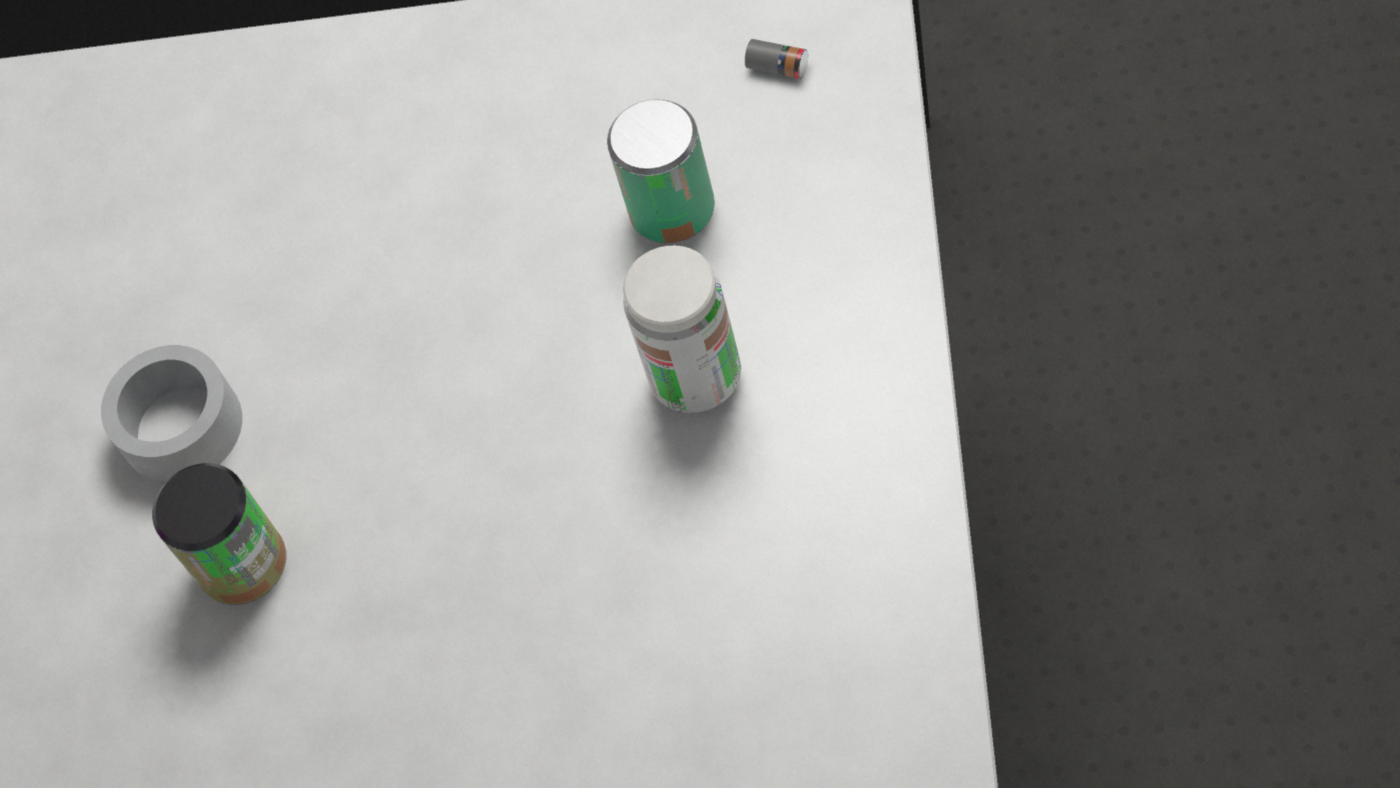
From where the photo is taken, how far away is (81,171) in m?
2.035

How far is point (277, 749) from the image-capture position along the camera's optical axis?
173.8 centimetres

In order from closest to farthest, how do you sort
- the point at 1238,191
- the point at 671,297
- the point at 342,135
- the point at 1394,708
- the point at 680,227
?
the point at 671,297, the point at 680,227, the point at 342,135, the point at 1394,708, the point at 1238,191

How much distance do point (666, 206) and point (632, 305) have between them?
0.542 feet

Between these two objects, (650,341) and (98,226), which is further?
(98,226)

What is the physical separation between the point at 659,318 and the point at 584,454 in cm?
16.8

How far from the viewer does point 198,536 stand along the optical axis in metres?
1.711

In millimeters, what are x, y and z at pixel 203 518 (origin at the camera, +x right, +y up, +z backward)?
(-375, -94, -1717)

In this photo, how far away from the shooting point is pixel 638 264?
1.733 meters

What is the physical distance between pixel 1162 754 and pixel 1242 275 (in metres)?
0.580

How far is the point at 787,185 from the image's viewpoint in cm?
191.9

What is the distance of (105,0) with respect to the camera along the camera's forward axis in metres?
2.464

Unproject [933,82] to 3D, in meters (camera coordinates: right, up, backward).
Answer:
(0.284, 0.378, -2.765)

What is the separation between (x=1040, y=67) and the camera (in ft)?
9.032

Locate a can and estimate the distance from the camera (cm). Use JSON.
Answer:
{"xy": [661, 170], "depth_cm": 181.3}

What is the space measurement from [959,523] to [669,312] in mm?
277

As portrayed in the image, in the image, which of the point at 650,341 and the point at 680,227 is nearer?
the point at 650,341

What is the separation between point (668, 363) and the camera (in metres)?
1.752

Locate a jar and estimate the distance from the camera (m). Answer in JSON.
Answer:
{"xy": [681, 329], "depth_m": 1.713}
